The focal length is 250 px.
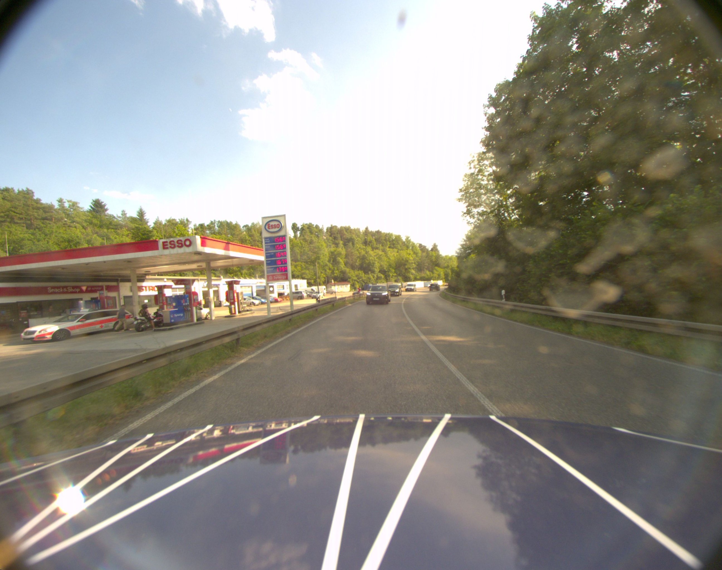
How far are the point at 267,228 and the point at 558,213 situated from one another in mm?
18460

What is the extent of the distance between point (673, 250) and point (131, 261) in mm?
25635

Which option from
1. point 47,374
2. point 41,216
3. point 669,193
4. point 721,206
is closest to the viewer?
point 721,206

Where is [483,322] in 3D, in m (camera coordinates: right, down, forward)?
(5.42, 1.54, 11.30)

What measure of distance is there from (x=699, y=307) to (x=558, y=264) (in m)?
4.27

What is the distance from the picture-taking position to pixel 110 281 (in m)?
23.5

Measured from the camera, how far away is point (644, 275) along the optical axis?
756cm

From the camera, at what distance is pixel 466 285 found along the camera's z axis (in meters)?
23.1

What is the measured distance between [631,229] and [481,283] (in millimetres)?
13236

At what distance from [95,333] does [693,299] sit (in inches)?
1100

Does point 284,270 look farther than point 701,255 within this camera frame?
Yes

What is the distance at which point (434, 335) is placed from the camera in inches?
337

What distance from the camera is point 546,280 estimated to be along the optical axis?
1103 centimetres

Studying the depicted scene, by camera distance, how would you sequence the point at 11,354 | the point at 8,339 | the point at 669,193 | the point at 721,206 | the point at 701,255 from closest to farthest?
the point at 701,255 < the point at 721,206 < the point at 669,193 < the point at 11,354 < the point at 8,339

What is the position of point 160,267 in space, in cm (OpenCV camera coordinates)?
(-1620, -166, 2037)

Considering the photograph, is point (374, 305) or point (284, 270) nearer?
point (284, 270)

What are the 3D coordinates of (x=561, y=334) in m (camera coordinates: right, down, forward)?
(6.34, 1.50, 8.09)

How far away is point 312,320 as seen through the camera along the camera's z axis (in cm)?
1229

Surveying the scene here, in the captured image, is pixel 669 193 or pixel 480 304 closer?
pixel 669 193

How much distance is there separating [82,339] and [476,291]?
91.3 ft

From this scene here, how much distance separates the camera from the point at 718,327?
5.97m

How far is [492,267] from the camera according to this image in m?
17.4

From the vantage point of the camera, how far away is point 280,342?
772cm
